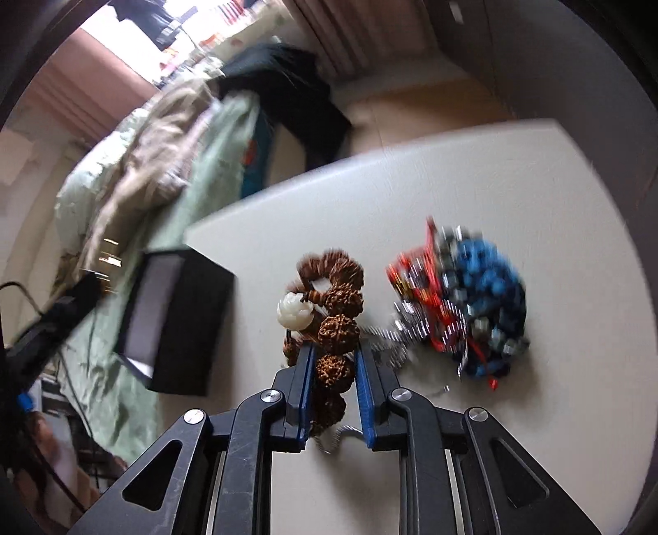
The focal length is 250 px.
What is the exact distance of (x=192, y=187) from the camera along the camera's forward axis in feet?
1.160

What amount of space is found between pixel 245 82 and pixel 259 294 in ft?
2.190

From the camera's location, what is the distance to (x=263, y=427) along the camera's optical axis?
0.208 feet

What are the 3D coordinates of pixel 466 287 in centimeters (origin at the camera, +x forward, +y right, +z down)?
(10.9, 6.3, 0.2)

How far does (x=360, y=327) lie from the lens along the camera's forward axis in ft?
0.493

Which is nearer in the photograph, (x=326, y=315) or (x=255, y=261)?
(x=326, y=315)

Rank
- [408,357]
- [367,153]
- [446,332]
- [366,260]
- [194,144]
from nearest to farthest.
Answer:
[446,332]
[408,357]
[366,260]
[194,144]
[367,153]

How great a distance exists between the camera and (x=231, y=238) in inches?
9.30

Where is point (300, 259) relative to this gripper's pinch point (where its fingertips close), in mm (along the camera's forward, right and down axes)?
(59, -25, -54)

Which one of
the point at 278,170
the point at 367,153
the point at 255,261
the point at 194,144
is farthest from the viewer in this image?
the point at 367,153

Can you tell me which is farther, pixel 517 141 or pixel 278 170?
pixel 278 170

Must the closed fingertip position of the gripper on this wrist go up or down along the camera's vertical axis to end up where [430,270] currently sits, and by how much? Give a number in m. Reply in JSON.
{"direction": "up", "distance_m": 0.043}

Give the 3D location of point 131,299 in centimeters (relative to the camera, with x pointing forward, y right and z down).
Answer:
(19.7, -20.5, 1.6)

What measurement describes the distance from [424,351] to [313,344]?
0.207 ft

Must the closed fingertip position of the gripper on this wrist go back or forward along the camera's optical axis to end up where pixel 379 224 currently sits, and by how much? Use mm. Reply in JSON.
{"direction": "forward", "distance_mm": 40}

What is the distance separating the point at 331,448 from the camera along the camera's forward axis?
129 millimetres

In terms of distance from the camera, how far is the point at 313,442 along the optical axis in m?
0.134

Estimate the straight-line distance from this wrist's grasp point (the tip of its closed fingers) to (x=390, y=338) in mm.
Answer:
33

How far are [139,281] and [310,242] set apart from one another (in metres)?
0.185

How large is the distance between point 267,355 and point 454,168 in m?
0.193

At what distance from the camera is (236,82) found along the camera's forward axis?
497mm

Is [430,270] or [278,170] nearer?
[430,270]

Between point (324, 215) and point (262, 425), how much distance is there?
0.531 feet

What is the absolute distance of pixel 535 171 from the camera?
0.127 m

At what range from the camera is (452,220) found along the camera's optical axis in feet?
0.483

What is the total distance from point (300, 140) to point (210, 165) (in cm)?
47.7

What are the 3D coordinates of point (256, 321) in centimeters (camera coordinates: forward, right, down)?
(18.6, -5.8, 2.9)
